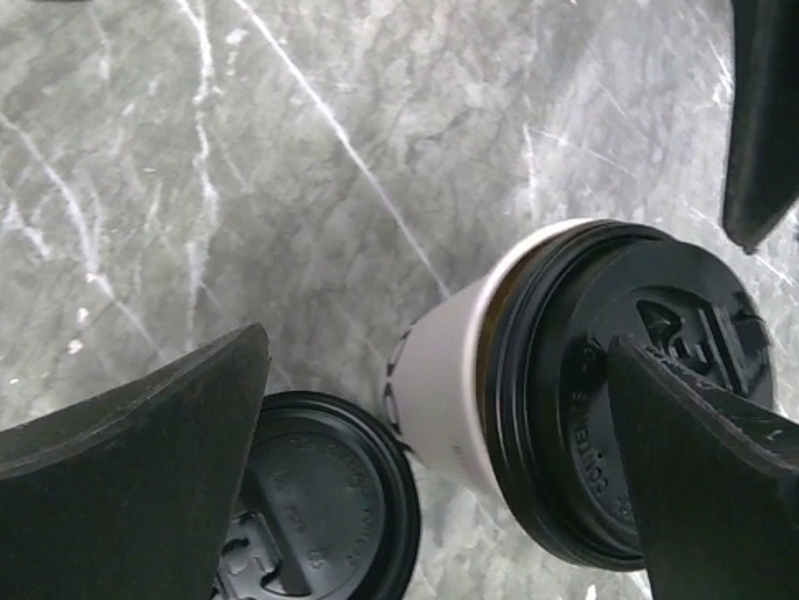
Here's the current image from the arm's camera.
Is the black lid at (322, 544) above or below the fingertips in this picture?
below
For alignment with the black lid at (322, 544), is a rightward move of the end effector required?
no
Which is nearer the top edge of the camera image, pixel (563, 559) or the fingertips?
the fingertips
